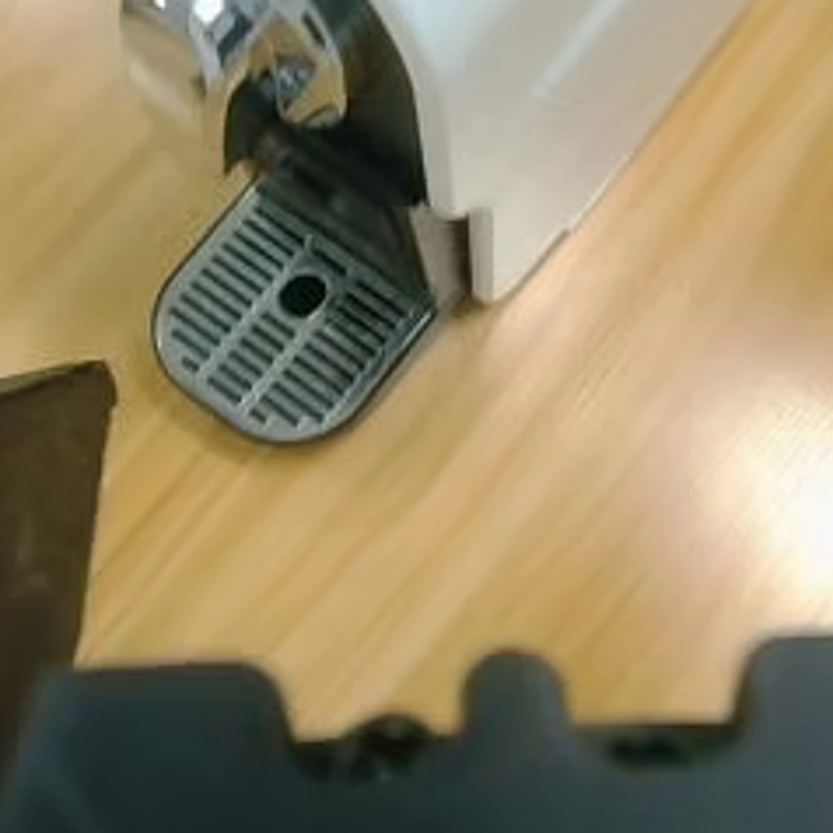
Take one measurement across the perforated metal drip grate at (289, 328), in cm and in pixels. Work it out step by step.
Actual size ≈ 8.2 cm
Endpoints: (190, 257), (375, 390)
Apparent size = √((375 - 190)² + (390 - 257)²) = 228 px
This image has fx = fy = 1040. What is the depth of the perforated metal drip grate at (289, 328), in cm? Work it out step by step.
Depth = focal length × actual size / apparent size = 1040 × 8.2 / 228 = 37.4 cm
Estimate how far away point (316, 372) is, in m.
0.36
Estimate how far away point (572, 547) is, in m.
0.38
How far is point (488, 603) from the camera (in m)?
0.37
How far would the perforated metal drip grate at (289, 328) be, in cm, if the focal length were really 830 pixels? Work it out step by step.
Depth = focal length × actual size / apparent size = 830 × 8.2 / 228 = 29.9 cm
